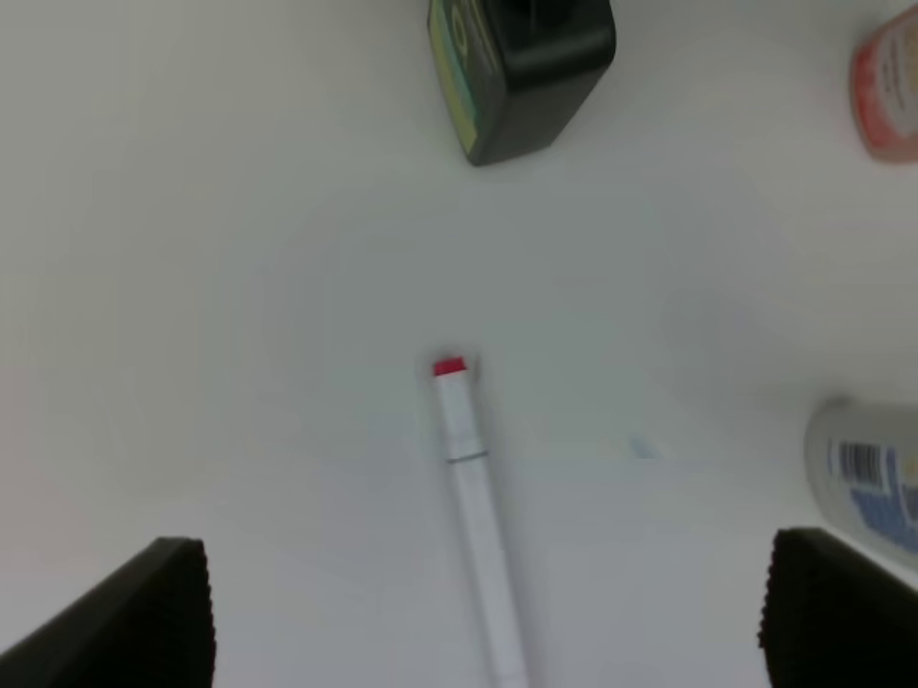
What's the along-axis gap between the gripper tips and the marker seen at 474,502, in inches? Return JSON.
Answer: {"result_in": 7.3}
